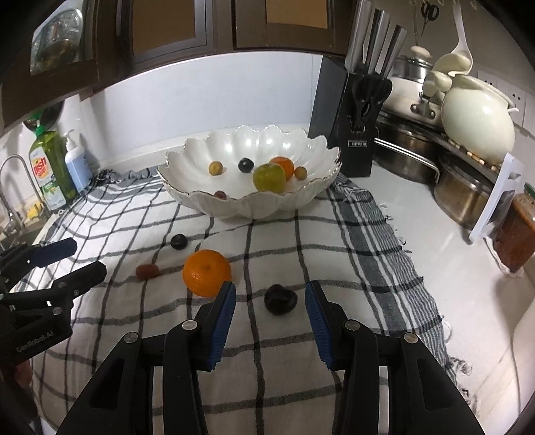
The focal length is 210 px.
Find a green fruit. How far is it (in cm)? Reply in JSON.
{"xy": [268, 177], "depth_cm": 27.9}
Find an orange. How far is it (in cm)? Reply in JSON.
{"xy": [207, 269], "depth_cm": 17.6}
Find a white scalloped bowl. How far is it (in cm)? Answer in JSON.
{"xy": [186, 178], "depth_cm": 32.6}
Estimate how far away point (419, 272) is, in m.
0.201
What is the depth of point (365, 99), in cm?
25.2
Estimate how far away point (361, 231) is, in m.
0.256
